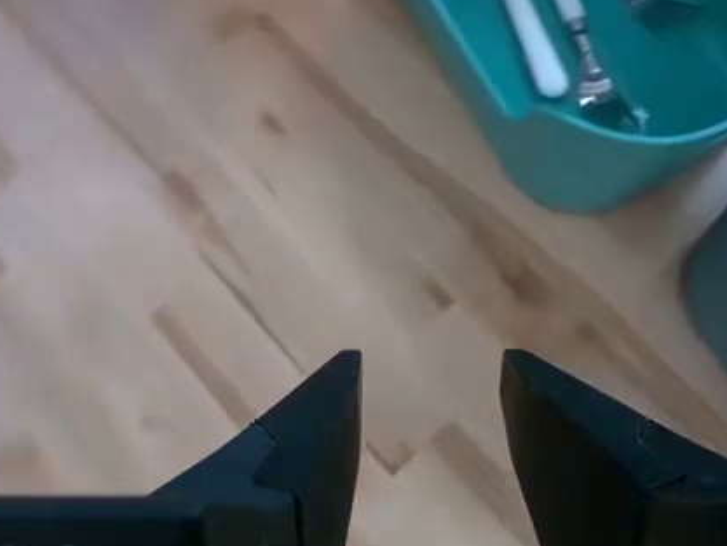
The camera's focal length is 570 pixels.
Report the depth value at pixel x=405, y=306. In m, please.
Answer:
Pixel x=405, y=306 sits about 0.31 metres away.
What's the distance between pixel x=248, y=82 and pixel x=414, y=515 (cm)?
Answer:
Looks like 27 centimetres.
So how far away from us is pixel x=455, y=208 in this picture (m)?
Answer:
I'd say 0.32 metres.
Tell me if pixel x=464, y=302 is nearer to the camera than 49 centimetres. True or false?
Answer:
true
